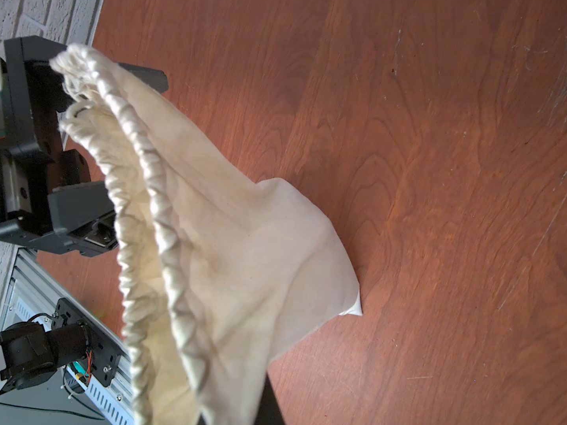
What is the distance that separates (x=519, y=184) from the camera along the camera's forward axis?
30.6 centimetres

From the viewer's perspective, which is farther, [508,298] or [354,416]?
[354,416]

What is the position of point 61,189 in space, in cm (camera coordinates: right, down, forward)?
(-11.4, -1.1, 11.9)

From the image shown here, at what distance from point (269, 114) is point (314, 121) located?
0.223 ft

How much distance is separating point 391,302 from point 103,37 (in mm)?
705

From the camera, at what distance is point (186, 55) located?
1.449 ft

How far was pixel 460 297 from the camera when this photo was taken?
313 mm

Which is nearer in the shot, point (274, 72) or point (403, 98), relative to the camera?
point (403, 98)

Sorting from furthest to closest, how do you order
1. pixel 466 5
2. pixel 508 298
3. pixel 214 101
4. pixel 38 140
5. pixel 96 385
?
pixel 96 385 > pixel 214 101 > pixel 466 5 > pixel 508 298 > pixel 38 140

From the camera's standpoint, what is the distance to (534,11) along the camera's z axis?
313 millimetres

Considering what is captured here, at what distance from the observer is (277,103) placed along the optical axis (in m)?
0.386

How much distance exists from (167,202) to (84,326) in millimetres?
558

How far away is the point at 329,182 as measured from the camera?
358mm

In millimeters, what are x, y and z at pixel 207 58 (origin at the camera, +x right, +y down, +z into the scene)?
(-131, -243, 427)

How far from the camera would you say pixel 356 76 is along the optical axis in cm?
35.8

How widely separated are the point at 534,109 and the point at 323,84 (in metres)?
0.215

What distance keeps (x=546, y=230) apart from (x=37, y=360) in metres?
0.670

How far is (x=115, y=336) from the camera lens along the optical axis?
447 mm

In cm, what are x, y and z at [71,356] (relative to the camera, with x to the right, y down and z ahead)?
(-37.8, 24.0, 42.3)

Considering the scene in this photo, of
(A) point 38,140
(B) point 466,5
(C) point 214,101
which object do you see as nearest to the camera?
(A) point 38,140

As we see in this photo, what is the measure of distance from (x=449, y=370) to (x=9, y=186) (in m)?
0.402

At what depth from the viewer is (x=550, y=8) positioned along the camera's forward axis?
30.9 centimetres

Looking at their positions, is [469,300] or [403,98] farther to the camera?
[403,98]
